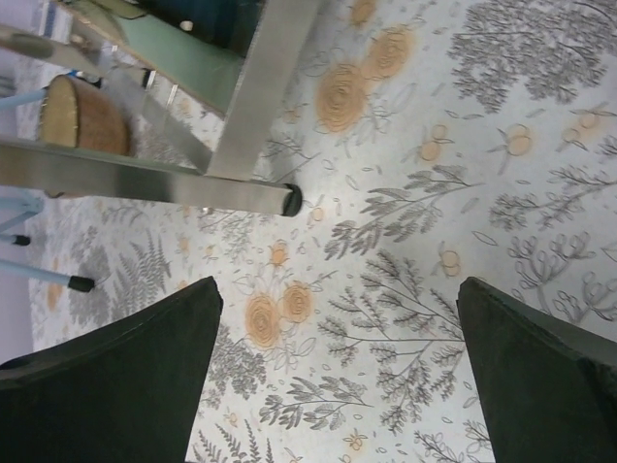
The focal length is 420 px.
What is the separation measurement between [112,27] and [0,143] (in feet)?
0.240

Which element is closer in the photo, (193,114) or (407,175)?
(407,175)

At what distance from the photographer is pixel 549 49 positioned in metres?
0.184

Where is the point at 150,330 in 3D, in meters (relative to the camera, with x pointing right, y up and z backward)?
(-0.036, -0.023, -0.100)

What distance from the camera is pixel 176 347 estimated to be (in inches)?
4.45

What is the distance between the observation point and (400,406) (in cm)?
23.6

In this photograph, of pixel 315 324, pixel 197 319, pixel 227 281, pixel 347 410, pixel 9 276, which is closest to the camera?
pixel 197 319

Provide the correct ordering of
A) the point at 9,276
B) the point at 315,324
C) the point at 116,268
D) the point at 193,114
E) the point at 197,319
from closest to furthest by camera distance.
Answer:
the point at 197,319 → the point at 315,324 → the point at 193,114 → the point at 116,268 → the point at 9,276

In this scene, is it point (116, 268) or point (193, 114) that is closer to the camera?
point (193, 114)

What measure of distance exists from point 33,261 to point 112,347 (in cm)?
79.1

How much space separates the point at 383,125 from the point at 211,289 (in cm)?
15.4

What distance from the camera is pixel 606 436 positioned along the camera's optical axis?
2.48 inches

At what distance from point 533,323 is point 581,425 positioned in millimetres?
28

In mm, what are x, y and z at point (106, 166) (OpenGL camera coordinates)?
(-96, 31, -207)

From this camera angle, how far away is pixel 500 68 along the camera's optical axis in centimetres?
20.0

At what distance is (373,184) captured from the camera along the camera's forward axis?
25.3 centimetres

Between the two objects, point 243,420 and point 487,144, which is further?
point 243,420

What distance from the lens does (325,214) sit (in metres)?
0.279

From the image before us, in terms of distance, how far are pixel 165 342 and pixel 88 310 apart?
1.742 feet

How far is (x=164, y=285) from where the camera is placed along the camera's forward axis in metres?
0.429

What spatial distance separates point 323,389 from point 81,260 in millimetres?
449

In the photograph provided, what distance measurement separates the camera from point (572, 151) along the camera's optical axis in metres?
0.176

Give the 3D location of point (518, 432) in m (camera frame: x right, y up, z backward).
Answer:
(0.051, -0.048, -0.096)
